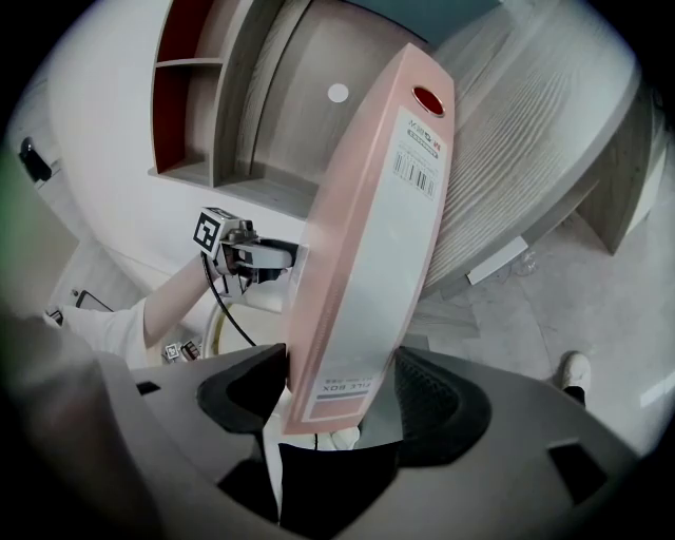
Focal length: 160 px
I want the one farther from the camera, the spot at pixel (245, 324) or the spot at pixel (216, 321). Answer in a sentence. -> I think the spot at pixel (245, 324).
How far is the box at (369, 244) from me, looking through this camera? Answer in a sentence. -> The camera is 6.8 centimetres from the box at (369, 244).
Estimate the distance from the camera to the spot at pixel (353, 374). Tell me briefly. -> Estimated at 7.4 centimetres.
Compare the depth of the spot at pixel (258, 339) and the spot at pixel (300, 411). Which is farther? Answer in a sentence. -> I think the spot at pixel (258, 339).
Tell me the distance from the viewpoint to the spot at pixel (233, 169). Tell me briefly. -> Estimated at 41.7 centimetres.
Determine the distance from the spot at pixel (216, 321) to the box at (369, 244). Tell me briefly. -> Just about 73.0 centimetres.
